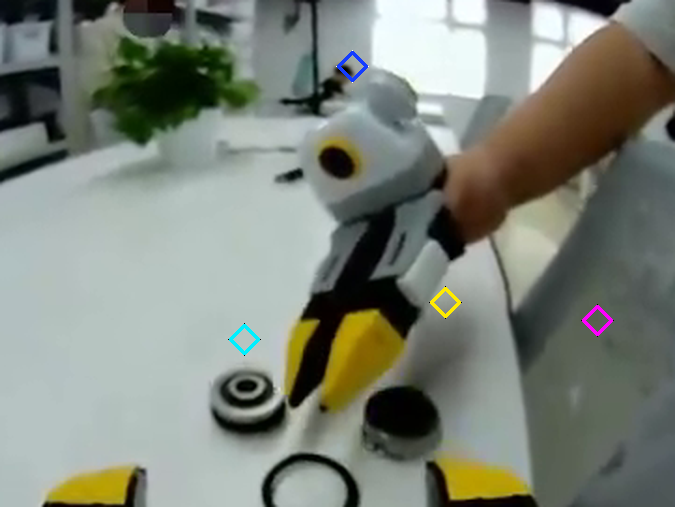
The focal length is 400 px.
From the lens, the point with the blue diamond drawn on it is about 4.740 m away.
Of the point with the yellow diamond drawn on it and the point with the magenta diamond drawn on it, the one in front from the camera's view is the point with the magenta diamond drawn on it.
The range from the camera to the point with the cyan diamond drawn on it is 0.274 m.
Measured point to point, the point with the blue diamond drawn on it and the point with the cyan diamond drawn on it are 5.114 m apart.
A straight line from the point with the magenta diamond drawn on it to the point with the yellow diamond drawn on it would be 0.137 m long.
